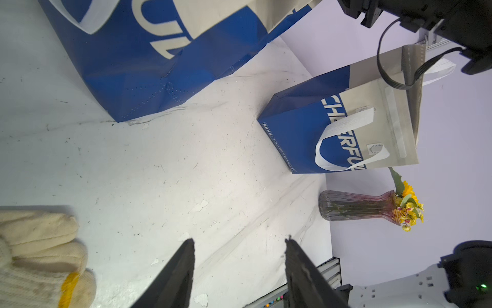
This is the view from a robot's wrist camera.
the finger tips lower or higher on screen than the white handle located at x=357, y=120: lower
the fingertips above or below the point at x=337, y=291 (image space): above
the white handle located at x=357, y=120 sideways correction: 20 centimeters right
